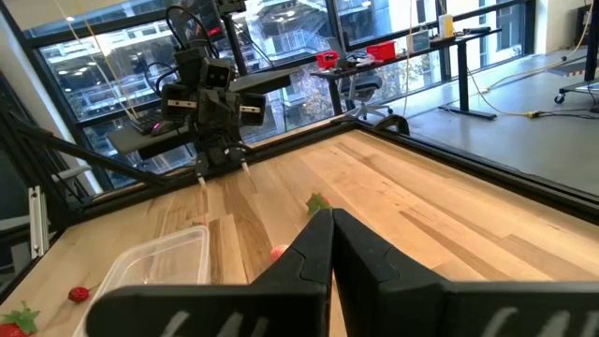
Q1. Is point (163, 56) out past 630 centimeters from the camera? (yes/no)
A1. No

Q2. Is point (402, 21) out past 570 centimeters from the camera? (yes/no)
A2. No

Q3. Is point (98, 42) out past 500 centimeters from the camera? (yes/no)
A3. No

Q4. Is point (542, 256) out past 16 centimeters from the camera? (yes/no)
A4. Yes

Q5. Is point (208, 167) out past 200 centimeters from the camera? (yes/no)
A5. No

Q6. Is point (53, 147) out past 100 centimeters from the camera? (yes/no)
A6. No

